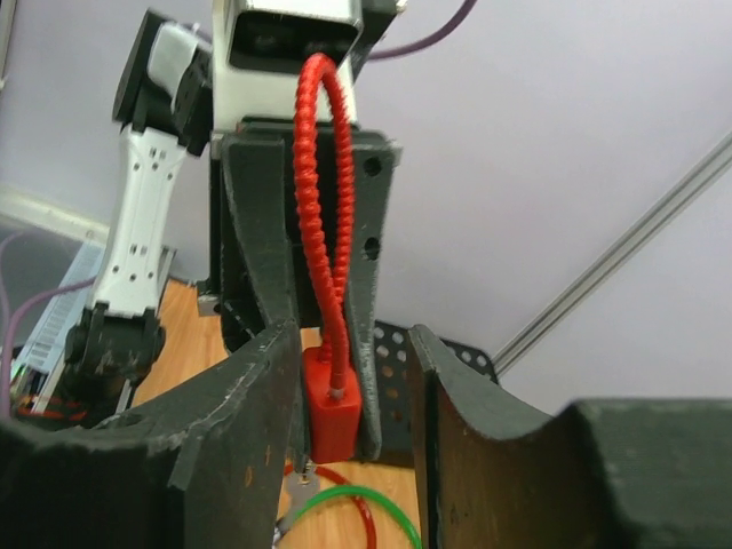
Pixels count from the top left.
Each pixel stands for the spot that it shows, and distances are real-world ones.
how far between the spot at pixel (509, 326) and the spot at pixel (427, 469)
Approximately 1007 millimeters
Could you check if the spot at pixel (509, 326) is closer to the camera than 470 millimeters? (yes/no)
No
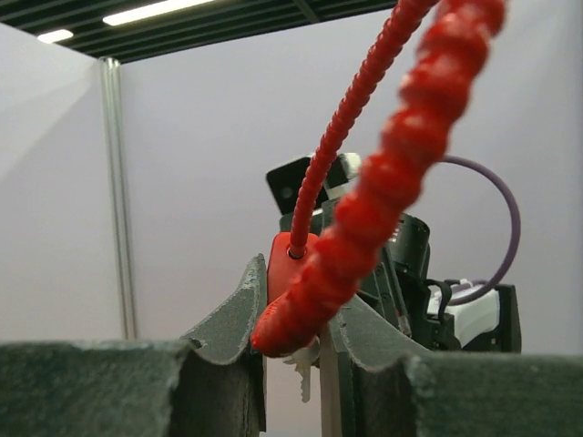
how far between the spot at pixel (157, 18) and the spot at pixel (471, 21)
Approximately 3611 millimeters
Could you check if the spot at pixel (192, 136) is closer to the camera than 400 millimeters? (yes/no)
No
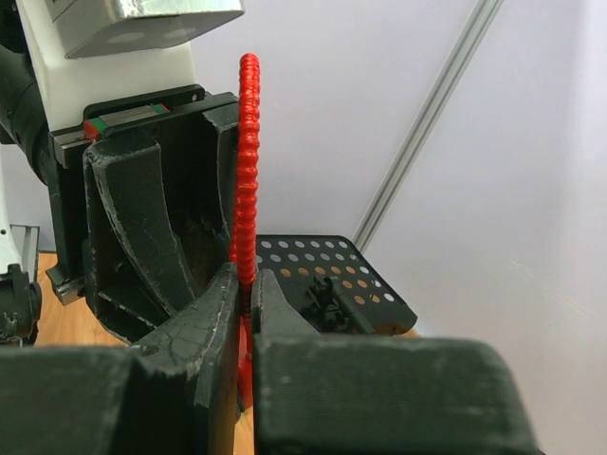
how far between the spot at pixel (209, 49) and the spot at pixel (475, 92)
Approximately 536 millimeters
Could you check if the spot at pixel (475, 92) is closer to the camera than 500 millimeters? (yes/no)
No
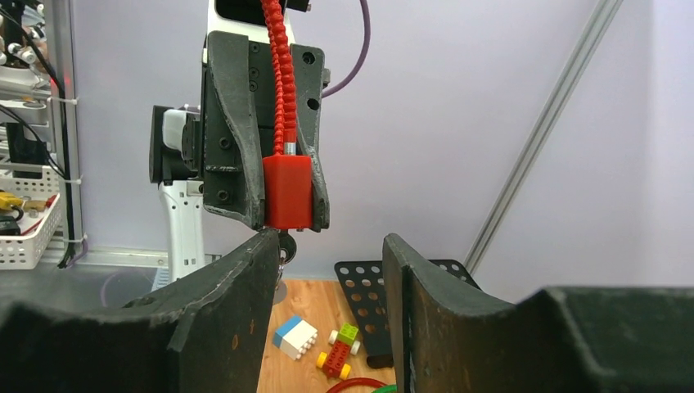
how far between the spot at pixel (349, 124) and the spot at pixel (270, 97)
Approximately 578 millimeters
Could you check if the spot at pixel (208, 170) is closer to the camera than 82 millimeters? (yes/no)
No
